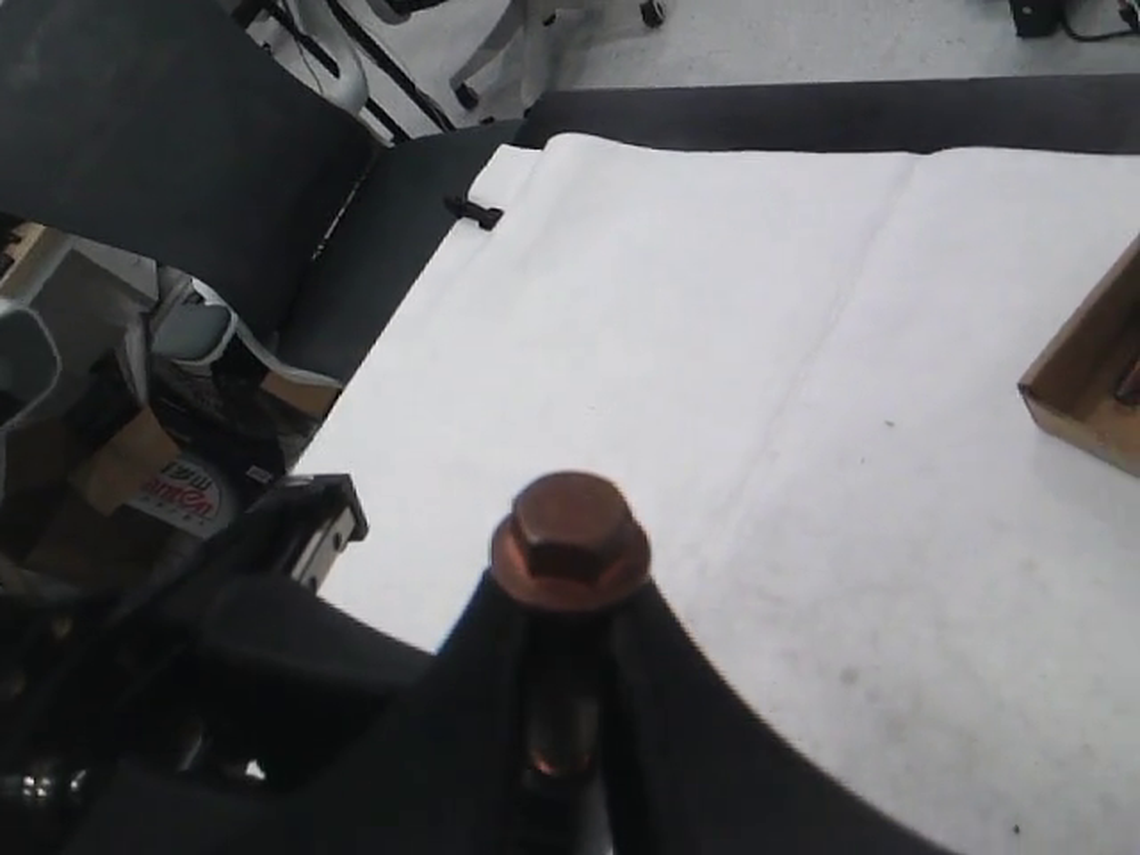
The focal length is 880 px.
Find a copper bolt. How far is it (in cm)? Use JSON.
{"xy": [572, 547], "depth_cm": 10.1}
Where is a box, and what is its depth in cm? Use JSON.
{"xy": [1071, 383], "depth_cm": 40.1}
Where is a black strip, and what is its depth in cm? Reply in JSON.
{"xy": [385, 63], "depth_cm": 203.4}
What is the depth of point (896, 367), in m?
0.473
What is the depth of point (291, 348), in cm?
151.2
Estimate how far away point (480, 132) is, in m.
1.429
